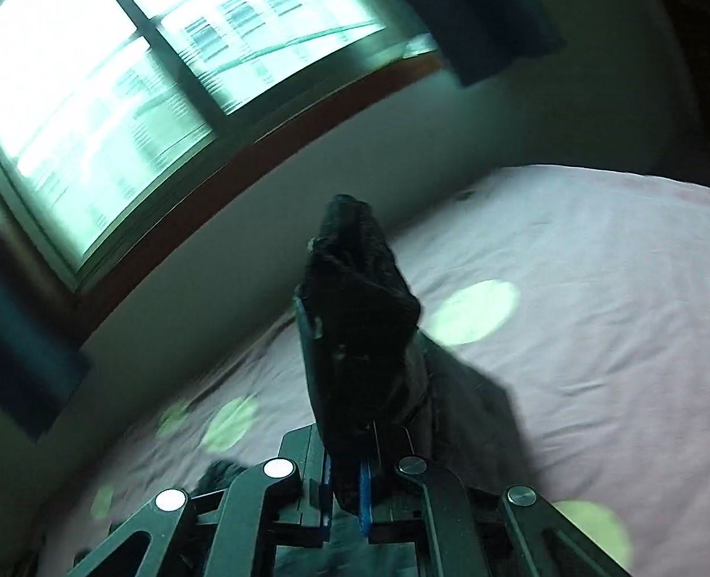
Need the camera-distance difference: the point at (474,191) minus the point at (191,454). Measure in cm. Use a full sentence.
Relative to the point at (191,454), the point at (474,191) is further back by 18.1 cm.
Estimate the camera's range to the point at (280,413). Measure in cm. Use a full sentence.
The point at (280,413) appears at a camera distance of 43.5 cm.
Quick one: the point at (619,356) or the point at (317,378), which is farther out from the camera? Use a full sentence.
Of the point at (317,378) and the point at (619,356), the camera is farther from the point at (619,356).
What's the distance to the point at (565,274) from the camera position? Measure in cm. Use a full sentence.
In camera coordinates, the point at (565,274) has a depth of 33.5 cm.
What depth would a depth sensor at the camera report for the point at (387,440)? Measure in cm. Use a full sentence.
Relative to the camera, the point at (387,440) sits at a depth of 8.6 cm.
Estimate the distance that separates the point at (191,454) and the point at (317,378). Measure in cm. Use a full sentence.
distance from the point at (191,454) to the point at (317,378) is roughly 49.4 cm
